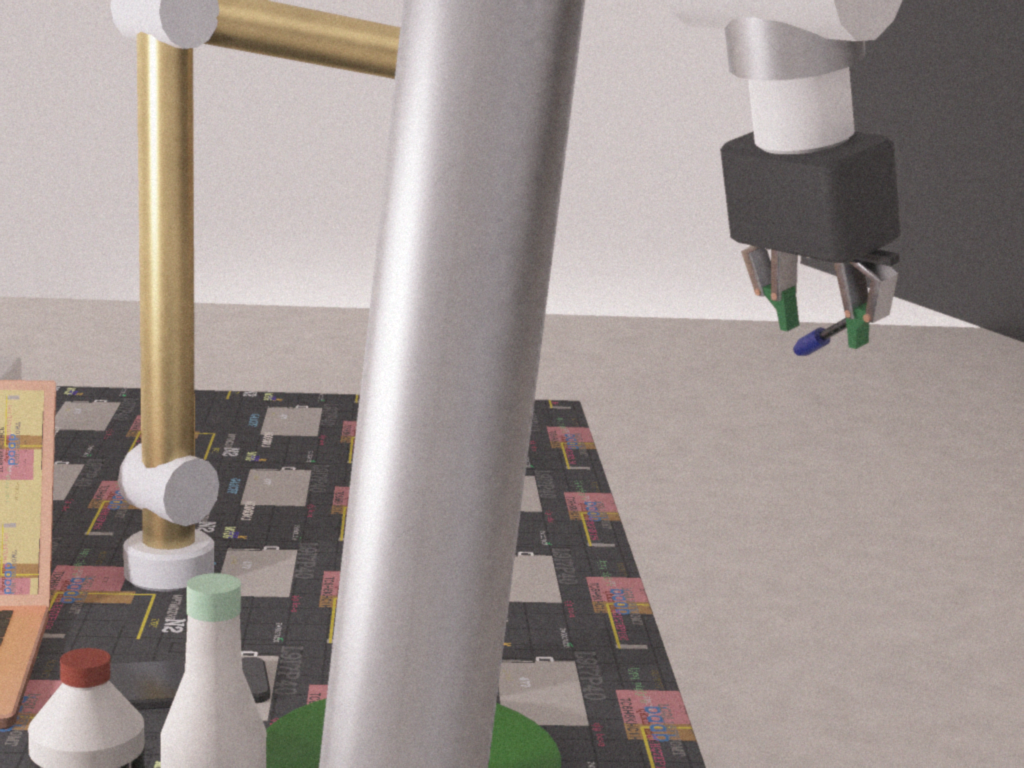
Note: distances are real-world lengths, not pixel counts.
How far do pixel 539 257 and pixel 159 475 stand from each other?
84.5 centimetres

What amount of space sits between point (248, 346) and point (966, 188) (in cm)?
238.8

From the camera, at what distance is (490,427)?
0.769 meters

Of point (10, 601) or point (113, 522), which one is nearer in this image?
point (10, 601)

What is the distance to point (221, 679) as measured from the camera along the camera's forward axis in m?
0.978

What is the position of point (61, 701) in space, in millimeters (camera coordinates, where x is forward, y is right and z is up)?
(1061, -275, -194)

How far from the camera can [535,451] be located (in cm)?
201.8

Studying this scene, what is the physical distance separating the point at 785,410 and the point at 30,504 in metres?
3.259

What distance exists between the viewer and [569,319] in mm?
5462

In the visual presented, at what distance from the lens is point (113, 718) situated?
1062 millimetres

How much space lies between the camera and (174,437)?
154.0cm

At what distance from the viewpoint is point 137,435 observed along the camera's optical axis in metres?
2.008

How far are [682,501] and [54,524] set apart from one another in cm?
225.0

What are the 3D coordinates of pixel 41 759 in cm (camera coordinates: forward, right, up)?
(105.6, -28.6, -22.8)

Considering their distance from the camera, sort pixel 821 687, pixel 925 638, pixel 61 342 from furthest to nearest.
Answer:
pixel 61 342 → pixel 925 638 → pixel 821 687

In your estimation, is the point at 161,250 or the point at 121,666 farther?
the point at 161,250

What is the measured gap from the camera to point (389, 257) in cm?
76.7
